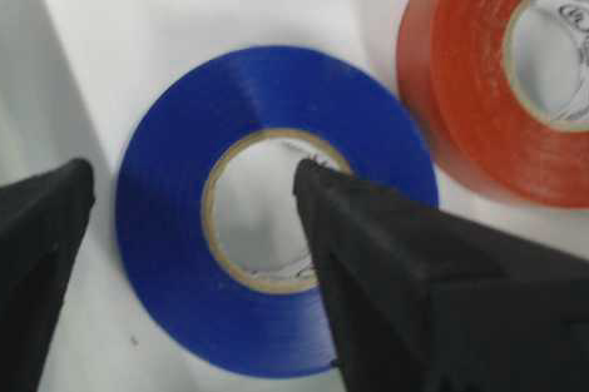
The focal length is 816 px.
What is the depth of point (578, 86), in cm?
20.6
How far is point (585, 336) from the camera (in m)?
0.081
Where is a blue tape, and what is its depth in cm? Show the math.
Pixel: (173, 217)
Edge pixels: (172, 338), (353, 66)
Span in pixels = sqrt((353 - 172)**2 + (338 - 66)**2) = 327 px
Physical span ~ 7.6 cm
Distance = focal length * physical span / span in pixels = 816 * 7.6 / 327 = 19.0 cm
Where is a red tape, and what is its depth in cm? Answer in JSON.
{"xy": [460, 65], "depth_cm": 18.7}
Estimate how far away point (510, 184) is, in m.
0.188
